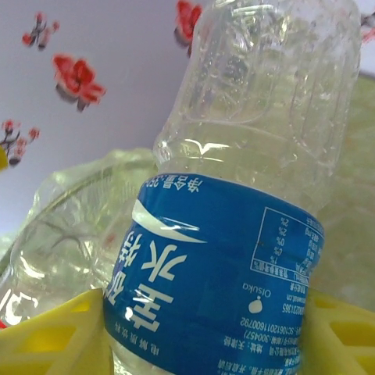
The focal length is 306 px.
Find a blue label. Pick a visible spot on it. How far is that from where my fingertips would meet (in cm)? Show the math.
Where the fingertips would meet: pixel (203, 307), depth ~ 9.3 cm
Blue label: pixel (218, 272), depth ~ 6.8 cm
Forward = object depth - fingertip depth = 6.8 - 9.3 = -2.5 cm
Right of the fingertips ~ 0.3 cm
Down from the fingertips ~ -1.7 cm
Straight-line distance = sqrt(forward**2 + right**2 + down**2) = sqrt((-2.5)**2 + 0.3**2 + (-1.7)**2) = 3.0 cm
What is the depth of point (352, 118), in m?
0.514
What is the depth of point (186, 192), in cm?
7.7
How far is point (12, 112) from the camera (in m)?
0.577
